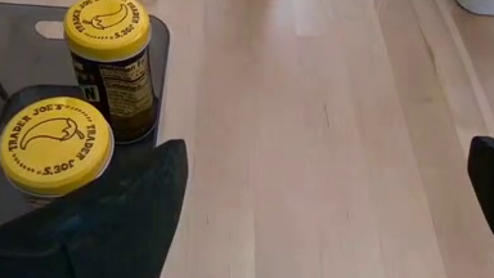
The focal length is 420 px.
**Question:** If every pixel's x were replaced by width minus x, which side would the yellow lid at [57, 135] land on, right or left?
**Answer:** right

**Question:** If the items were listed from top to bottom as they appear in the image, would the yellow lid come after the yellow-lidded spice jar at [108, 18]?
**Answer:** yes

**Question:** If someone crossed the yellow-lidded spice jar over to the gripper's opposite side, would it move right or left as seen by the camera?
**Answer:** right

